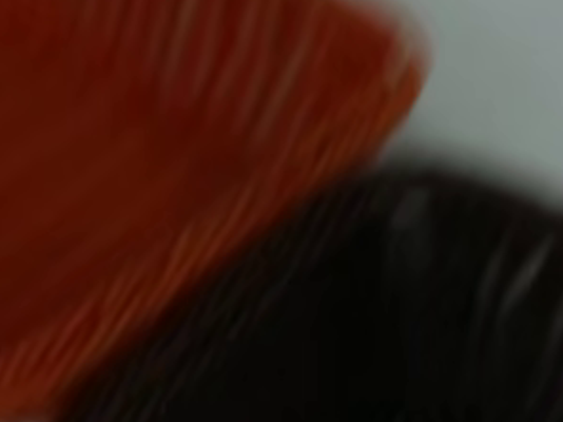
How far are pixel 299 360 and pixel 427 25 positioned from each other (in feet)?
0.69

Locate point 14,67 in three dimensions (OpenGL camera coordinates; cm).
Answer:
(-10.8, 5.8, -46.7)

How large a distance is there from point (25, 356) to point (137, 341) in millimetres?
28

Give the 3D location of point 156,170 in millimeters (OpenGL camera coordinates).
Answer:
(-47, 15, -433)

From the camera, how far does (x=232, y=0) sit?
415 millimetres

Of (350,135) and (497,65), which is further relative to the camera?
(497,65)

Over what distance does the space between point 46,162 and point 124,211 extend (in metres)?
0.04

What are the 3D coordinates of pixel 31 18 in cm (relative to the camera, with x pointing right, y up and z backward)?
(-10.4, 8.1, -48.3)

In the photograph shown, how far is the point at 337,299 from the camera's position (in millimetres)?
324

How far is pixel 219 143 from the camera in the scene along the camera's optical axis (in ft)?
1.44

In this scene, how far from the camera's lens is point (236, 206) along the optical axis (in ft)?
1.05

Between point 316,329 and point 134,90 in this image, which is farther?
point 134,90

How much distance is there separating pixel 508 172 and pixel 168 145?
13.1 cm

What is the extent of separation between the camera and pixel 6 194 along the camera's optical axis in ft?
1.40

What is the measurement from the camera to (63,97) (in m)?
0.46

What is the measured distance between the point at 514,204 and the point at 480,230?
15 millimetres

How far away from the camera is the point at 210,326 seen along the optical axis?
293 mm

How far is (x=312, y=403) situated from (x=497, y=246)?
7.2 cm

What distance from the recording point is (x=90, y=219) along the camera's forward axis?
41.9cm

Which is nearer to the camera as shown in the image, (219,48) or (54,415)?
(54,415)

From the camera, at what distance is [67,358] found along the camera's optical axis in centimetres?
29.3
